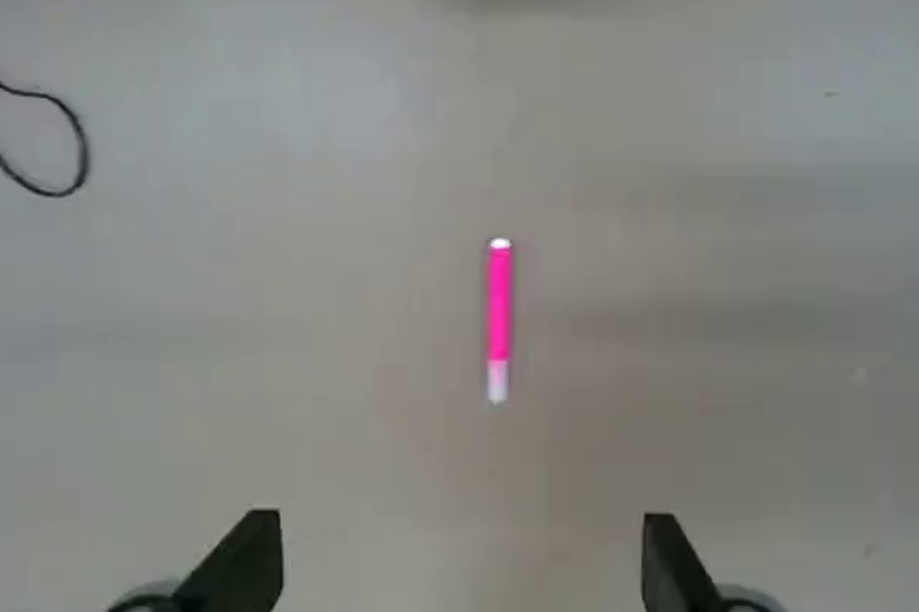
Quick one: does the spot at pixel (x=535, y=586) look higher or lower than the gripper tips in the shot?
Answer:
Lower.
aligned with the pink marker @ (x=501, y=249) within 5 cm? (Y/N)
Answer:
N
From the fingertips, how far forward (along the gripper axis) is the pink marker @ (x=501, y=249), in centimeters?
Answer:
32.8 cm.
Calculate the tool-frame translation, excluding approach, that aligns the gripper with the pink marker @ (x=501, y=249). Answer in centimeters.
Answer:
0.5 cm right, then 6.6 cm up.
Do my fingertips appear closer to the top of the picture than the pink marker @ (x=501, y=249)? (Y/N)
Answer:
N.
